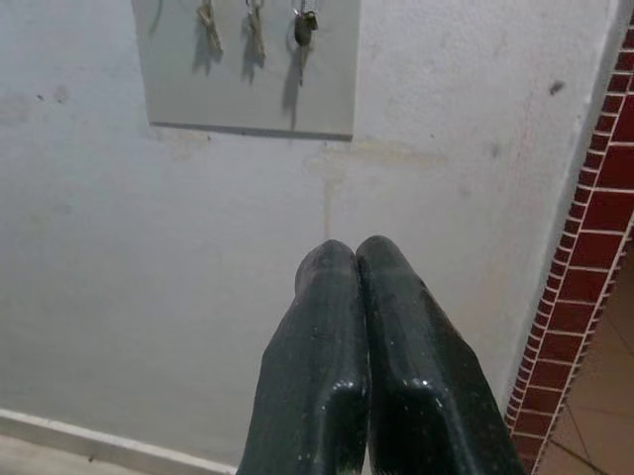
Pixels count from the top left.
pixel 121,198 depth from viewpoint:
0.624 meters
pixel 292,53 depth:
0.468 meters
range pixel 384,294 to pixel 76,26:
0.628 meters
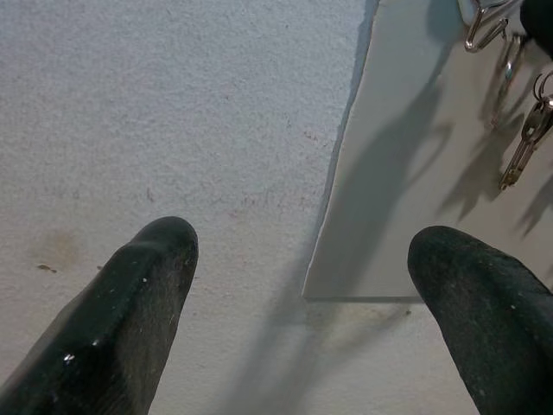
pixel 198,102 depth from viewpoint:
0.153 meters
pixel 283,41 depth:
0.149 meters
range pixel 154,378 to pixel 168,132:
0.110 meters
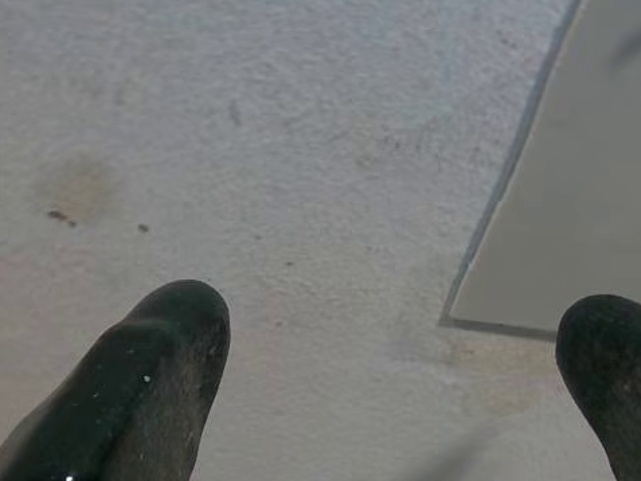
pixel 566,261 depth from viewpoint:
0.191 meters
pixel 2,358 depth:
0.199 meters
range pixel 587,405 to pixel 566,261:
0.111 meters
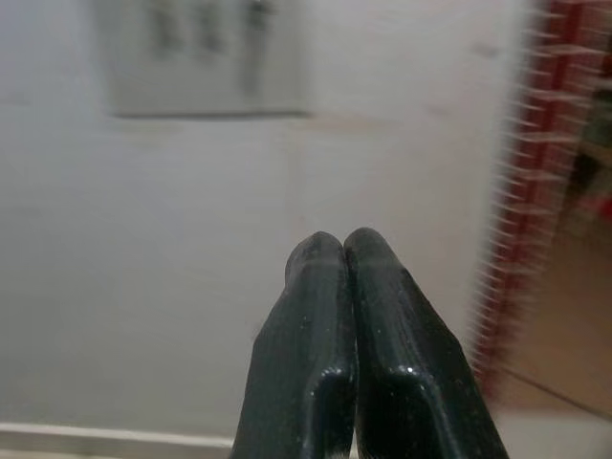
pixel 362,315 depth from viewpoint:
0.066 meters
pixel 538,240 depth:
0.545 meters
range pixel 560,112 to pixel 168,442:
0.960 meters
